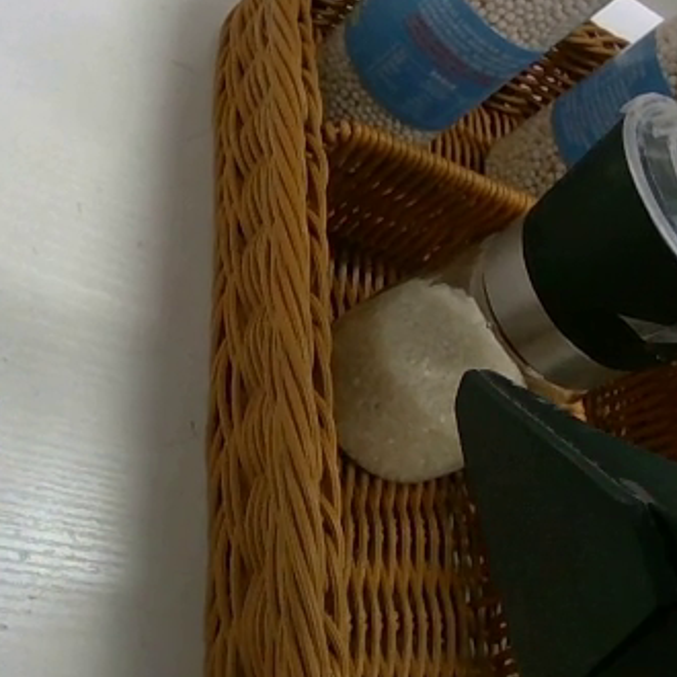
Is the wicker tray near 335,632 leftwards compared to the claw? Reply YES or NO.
NO

